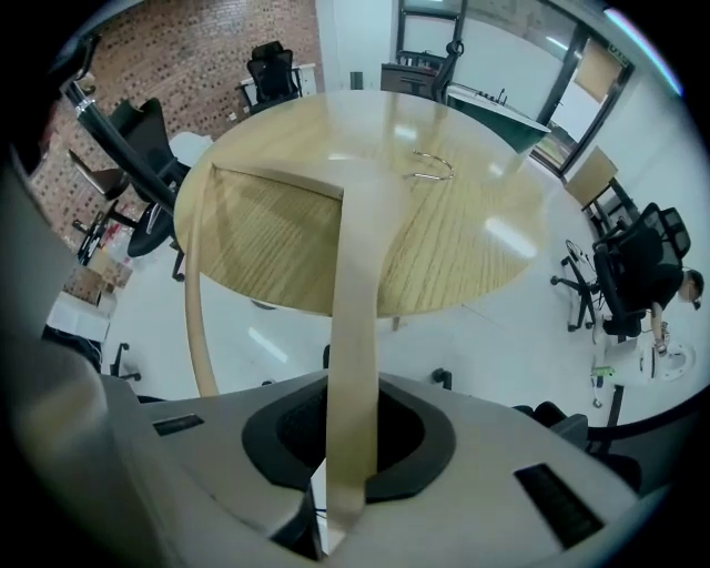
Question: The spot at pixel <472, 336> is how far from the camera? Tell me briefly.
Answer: Approximately 132 cm.

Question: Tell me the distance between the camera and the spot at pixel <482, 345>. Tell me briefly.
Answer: Estimated at 127 cm.

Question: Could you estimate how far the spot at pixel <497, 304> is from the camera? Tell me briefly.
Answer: 141 cm.

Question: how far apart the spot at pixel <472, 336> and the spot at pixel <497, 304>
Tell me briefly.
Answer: It's about 49 cm.

